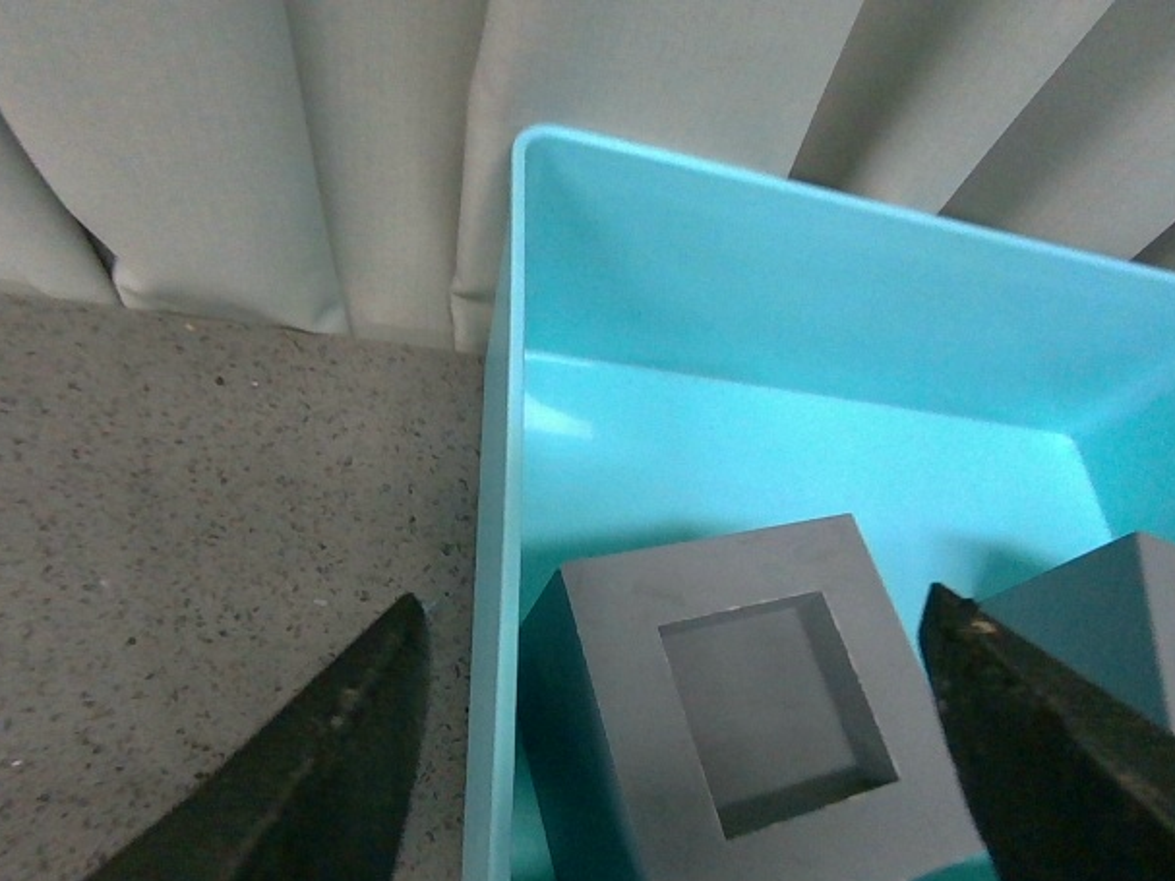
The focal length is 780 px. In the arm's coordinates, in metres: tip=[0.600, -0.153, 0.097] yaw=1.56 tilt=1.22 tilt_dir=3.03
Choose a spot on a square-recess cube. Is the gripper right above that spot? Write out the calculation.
Square-recess cube: at (728, 717)
Going straight down, the gripper lands at: (468, 877)
Error right in the image ≈ 0.047 m
Error up in the image ≈ 0.022 m
Image right, in the arm's axes = (cos(yaw), sin(yaw)) = (cos(1.56), sin(1.56)) = (0.011, 1.000)
Image up, in the arm's axes = (-sin(yaw), cos(yaw)) = (-1.000, 0.011)
Move = error right × image right + error up × image up = 0.047 × (0.011, 1.000) + 0.022 × (-1.000, 0.011) = (-0.021, 0.047) m
Target = tip + move = (0.600, -0.153) + (-0.021, 0.047) = (0.579, -0.106) m
Length of the move = √((-0.021)² + 0.047²) = 0.051 m
Lined up (within 0.02 m)? 0.051 ≥ 0.02, so no
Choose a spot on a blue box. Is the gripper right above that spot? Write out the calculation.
Blue box: at (732, 349)
Going straight down, the gripper lands at: (468, 877)
Error right in the image ≈ 0.080 m
Error up in the image ≈ 0.191 m
Image right, in the arm's axes = (cos(yaw), sin(yaw)) = (cos(1.56), sin(1.56)) = (0.011, 1.000)
Image up, in the arm's axes = (-sin(yaw), cos(yaw)) = (-1.000, 0.011)
Move = error right × image right + error up × image up = 0.080 × (0.011, 1.000) + 0.191 × (-1.000, 0.011) = (-0.190, 0.082) m
Target = tip + move = (0.600, -0.153) + (-0.190, 0.082) = (0.410, -0.071) m
Length of the move = √((-0.190)² + 0.082²) = 0.207 m
Lined up (within 0.02 m)? 0.207 ≥ 0.02, so no
